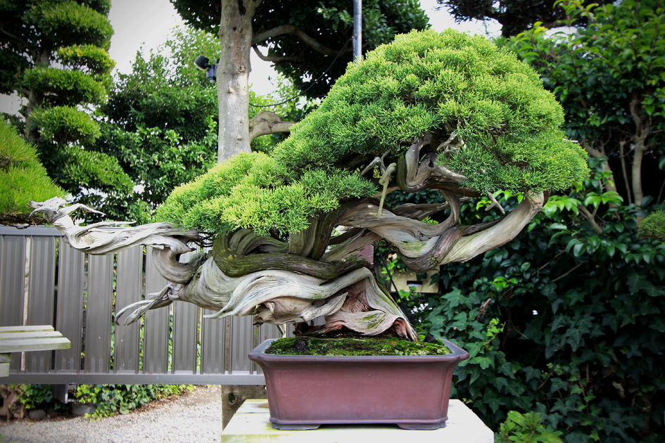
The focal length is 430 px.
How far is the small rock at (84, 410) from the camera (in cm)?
302.0
